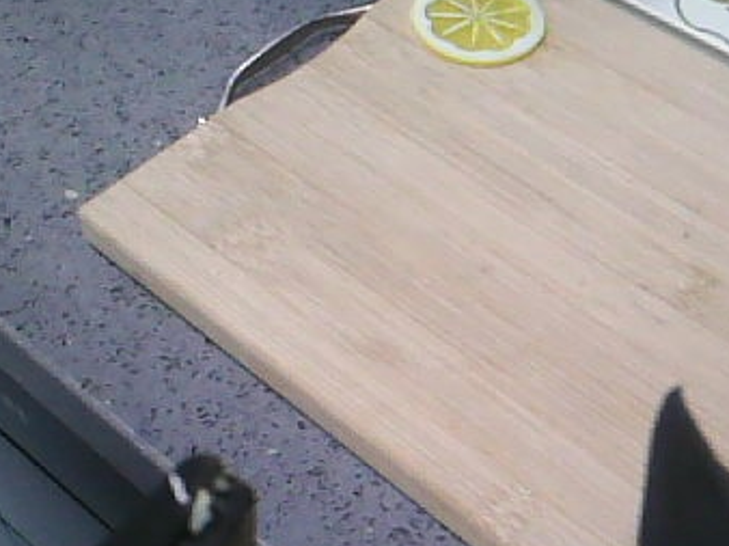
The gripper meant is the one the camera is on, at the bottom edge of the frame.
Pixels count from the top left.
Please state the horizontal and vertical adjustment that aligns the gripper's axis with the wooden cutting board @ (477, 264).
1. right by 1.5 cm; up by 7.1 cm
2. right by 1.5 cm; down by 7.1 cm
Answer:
2.
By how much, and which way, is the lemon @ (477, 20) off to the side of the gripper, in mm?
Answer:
right by 19 mm
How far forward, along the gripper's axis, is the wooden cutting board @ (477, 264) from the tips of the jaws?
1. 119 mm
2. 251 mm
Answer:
2.
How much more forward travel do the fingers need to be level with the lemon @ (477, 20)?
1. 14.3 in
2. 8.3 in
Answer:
1.
